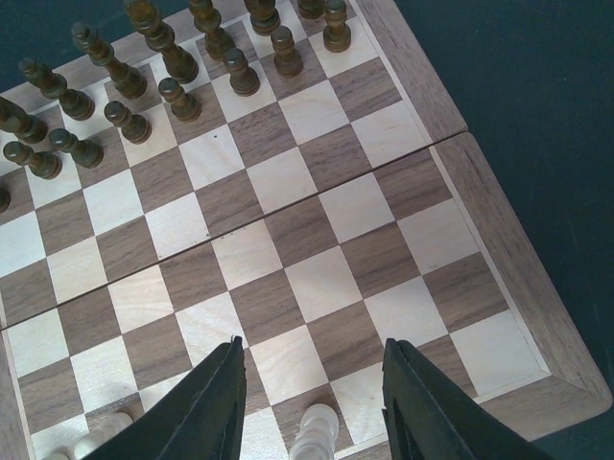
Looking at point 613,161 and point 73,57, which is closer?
point 613,161

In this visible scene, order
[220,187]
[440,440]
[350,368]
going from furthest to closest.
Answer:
[220,187]
[350,368]
[440,440]

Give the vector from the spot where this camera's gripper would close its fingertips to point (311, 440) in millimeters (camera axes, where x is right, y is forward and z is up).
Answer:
(0, 39, -42)

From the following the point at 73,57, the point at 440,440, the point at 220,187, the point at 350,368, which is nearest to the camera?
the point at 440,440

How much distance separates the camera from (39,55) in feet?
0.870

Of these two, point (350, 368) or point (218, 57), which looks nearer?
point (350, 368)

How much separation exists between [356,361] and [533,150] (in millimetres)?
154

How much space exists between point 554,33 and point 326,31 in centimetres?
14.1

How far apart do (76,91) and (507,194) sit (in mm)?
251

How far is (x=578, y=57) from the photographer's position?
0.715ft

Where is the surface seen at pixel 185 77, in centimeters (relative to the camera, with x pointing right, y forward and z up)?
(-6.7, 21.3, 8.8)

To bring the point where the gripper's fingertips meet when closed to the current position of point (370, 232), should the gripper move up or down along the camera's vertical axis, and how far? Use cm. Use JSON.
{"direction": "up", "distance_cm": 3.3}

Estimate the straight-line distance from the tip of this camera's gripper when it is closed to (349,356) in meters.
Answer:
0.090

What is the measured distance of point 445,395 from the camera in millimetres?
63

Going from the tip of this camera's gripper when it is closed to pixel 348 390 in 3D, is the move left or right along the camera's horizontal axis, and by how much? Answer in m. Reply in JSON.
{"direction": "right", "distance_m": 0.019}

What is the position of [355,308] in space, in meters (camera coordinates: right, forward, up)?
(0.025, 0.183, -0.037)

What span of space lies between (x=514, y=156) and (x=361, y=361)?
14.4 cm

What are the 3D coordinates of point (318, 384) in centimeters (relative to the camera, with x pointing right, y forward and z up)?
(0.8, 17.9, -7.3)

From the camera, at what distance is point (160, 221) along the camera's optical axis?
0.203 metres

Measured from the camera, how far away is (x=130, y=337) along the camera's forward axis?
0.634ft

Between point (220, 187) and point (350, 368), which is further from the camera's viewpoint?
point (220, 187)

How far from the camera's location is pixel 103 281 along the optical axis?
200 millimetres

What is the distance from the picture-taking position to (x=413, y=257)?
184 mm

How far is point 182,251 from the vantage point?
0.651ft

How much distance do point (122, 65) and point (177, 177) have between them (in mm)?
69

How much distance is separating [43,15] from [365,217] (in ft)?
0.917

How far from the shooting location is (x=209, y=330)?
189 mm
